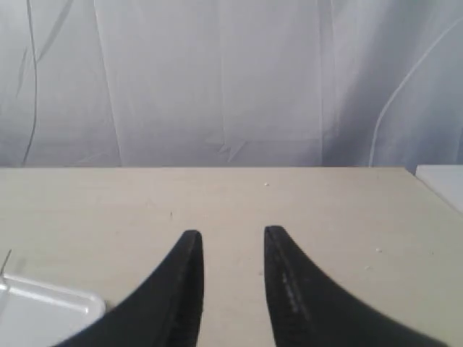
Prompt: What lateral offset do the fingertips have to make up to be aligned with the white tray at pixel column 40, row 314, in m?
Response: 0.194 m to the left

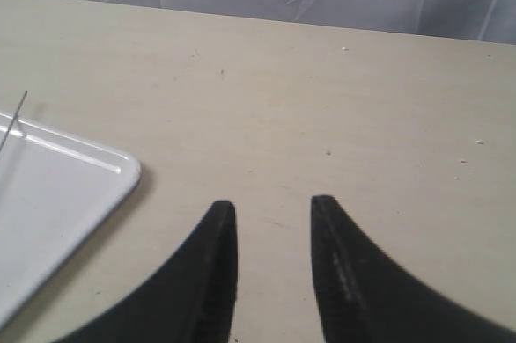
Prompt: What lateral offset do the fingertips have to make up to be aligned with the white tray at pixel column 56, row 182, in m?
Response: 0.175 m to the left

